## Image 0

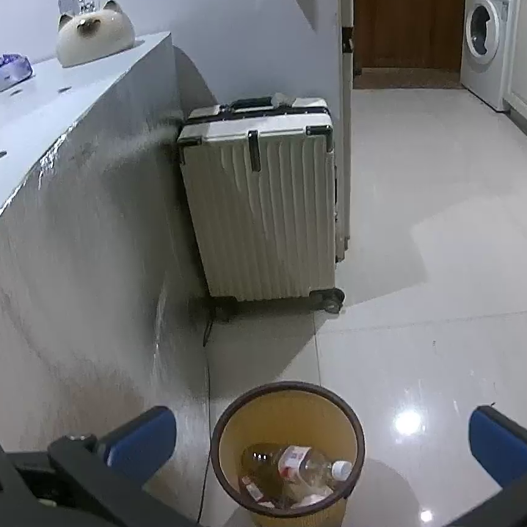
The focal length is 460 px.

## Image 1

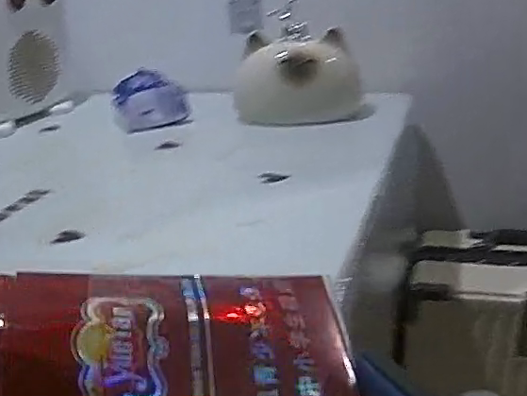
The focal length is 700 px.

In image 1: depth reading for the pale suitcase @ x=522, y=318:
2.8 feet.
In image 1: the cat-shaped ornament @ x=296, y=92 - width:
0.4 feet.
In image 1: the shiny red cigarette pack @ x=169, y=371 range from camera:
0.4 feet.
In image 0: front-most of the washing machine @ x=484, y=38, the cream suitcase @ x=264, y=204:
The cream suitcase.
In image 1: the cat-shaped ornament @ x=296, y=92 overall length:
0.6 feet.
